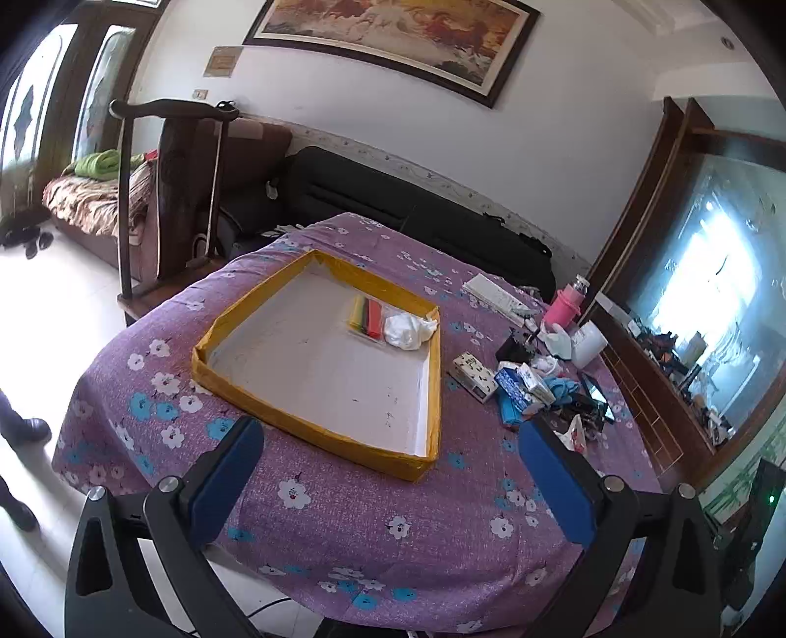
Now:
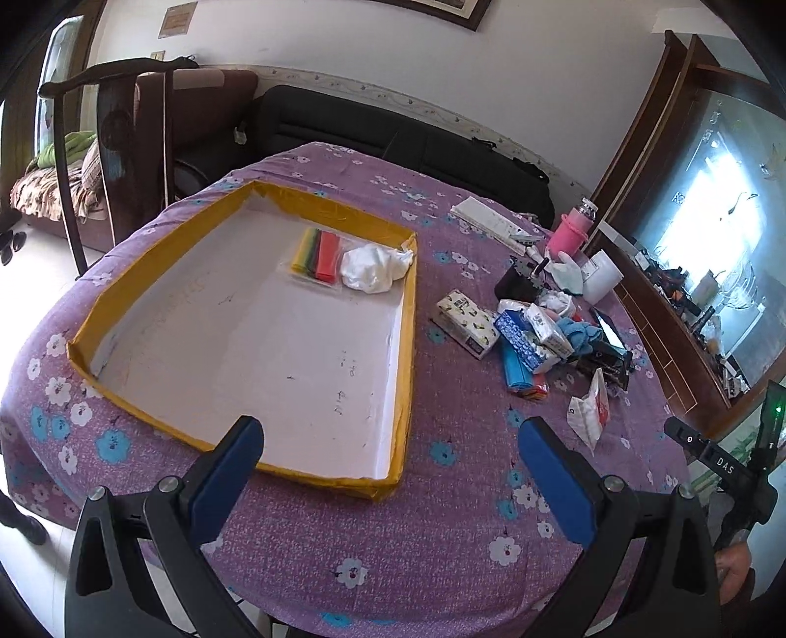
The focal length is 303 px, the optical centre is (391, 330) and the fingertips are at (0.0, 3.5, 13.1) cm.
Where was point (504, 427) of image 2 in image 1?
[500, 450]
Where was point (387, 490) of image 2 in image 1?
[427, 466]
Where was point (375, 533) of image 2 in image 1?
[415, 500]
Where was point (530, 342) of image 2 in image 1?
[521, 390]
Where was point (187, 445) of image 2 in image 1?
[287, 434]
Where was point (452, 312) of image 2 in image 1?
[464, 367]
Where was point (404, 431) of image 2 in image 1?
[436, 436]
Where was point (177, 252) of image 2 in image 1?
[262, 299]
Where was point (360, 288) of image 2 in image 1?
[399, 345]
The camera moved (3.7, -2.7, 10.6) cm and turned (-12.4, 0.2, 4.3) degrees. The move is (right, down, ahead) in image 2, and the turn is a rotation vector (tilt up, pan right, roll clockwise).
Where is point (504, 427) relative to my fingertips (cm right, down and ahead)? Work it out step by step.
In image 1: (500, 450)
Lens distortion: too large to triangulate
Depth ≈ 25.1 cm
Right of the camera ≈ 10.2 cm
Down from the camera ≈ 8.8 cm
From the fingertips = (right, down, depth) - fingertips = (10.2, 8.8, 25.1) - (0.0, 3.5, 13.1) = (10.2, 5.3, 12.0) cm
Between the fingers? no
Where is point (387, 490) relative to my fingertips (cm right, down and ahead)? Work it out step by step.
In image 1: (427, 466)
Lens distortion: large, but it mostly cancels out here
With the camera's turn undone = (427, 466) rotated by (12.4, -0.2, -4.3) degrees = (431, 390)
Shift in y = 390 - 490 = -100 px
Pixels from centre = 390 - 330 = 60 px
Depth = (focal length × move down - pixels from centre × move ahead) / shift = (303 × (-2.7) - 60 × 10.6) / (-100) = (-818.1 - 636) / (-100) = -1454.1 / (-100) = 14.5 cm
Right of the camera ≈ -0.2 cm
Down from the camera ≈ 8.5 cm
From the fingertips = (right, down, depth) - fingertips = (-0.2, 8.5, 14.5) - (0.0, 3.5, 13.1) = (-0.2, 5.0, 1.4) cm
Between the fingers? no
